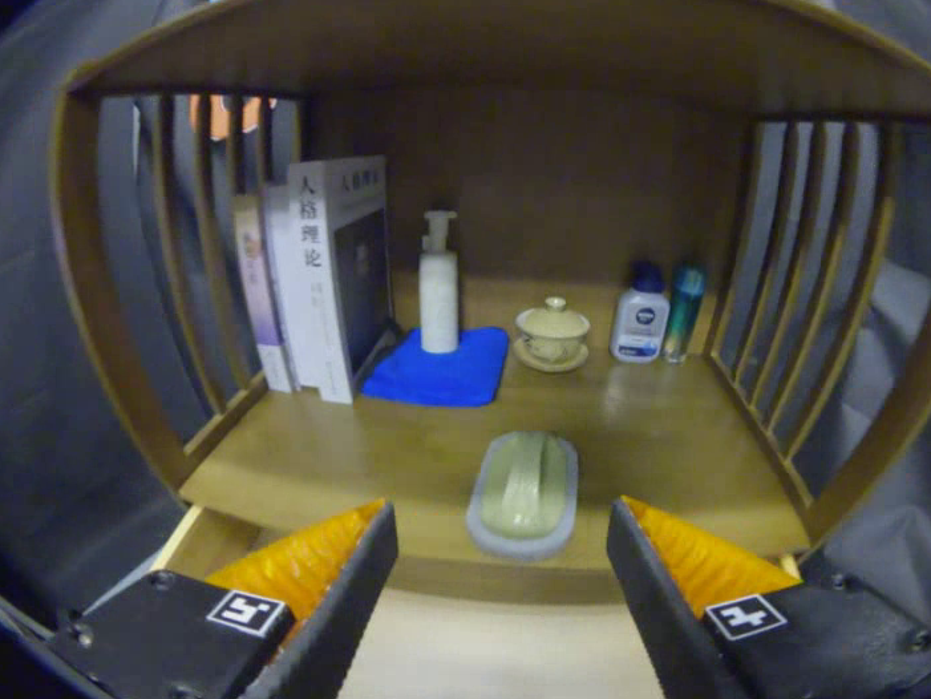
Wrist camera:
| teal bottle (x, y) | (685, 307) |
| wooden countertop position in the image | (660, 440) |
